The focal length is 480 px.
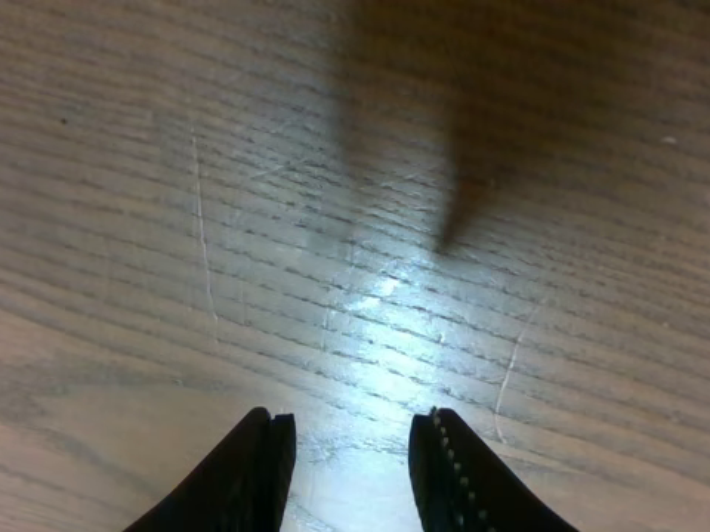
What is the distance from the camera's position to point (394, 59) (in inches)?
3.84

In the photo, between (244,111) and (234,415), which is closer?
(244,111)

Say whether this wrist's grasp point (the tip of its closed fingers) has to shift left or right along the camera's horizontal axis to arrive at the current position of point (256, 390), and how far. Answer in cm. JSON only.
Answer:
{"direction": "left", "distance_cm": 2.8}

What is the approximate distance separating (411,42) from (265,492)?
91 millimetres

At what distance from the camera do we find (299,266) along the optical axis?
0.403 feet

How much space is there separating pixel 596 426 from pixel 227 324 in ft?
0.353

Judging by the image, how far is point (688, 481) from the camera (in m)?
0.139

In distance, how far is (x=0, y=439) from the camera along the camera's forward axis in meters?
0.173

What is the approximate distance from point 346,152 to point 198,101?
3.5 cm

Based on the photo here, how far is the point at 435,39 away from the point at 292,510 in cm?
15.7

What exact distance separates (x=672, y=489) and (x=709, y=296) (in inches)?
2.64

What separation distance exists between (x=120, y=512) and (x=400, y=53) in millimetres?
193

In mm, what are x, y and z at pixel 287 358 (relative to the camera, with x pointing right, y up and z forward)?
(-19, -26, 138)

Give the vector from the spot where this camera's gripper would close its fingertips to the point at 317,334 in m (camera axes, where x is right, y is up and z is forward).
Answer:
(-0.009, 0.015, 0.037)

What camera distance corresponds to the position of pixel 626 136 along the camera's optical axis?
98 mm

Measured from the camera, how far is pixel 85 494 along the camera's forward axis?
18.3cm

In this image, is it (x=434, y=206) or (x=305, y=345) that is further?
(x=305, y=345)

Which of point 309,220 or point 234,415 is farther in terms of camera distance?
point 234,415

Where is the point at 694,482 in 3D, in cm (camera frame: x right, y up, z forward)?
(9.9, -6.3, 13.9)

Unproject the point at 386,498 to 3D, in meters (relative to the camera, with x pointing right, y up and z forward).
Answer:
(0.011, -0.078, 0.160)

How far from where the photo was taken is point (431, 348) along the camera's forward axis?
5.09 inches

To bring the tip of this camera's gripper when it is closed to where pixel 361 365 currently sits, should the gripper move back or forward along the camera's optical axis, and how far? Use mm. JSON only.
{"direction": "forward", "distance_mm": 40}

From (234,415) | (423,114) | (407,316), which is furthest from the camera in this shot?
(234,415)

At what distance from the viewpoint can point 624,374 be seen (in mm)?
125

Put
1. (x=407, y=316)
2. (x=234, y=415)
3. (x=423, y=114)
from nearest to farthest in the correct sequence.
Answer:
(x=423, y=114) < (x=407, y=316) < (x=234, y=415)

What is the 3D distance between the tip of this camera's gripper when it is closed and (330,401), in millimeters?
49

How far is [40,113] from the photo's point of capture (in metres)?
0.113
